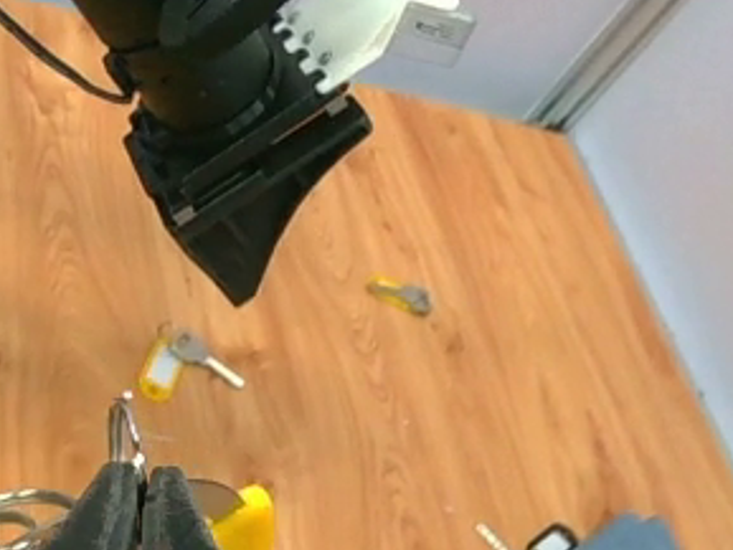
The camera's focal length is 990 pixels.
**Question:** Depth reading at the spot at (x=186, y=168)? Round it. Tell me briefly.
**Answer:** Depth: 43 cm.

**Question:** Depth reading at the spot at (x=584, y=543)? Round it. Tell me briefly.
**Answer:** Depth: 69 cm.

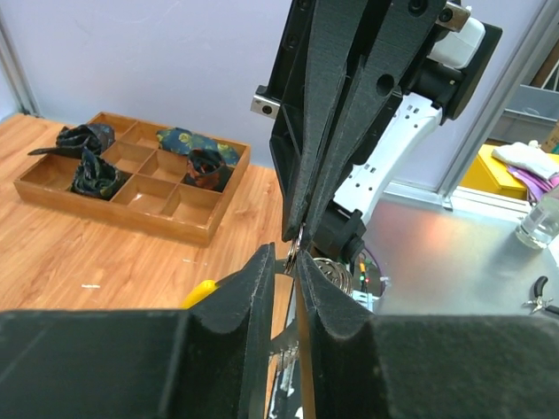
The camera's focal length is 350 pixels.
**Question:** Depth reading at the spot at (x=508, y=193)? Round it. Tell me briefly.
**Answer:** Depth: 107 cm.

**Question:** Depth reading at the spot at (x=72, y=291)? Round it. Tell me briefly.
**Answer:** Depth: 51 cm.

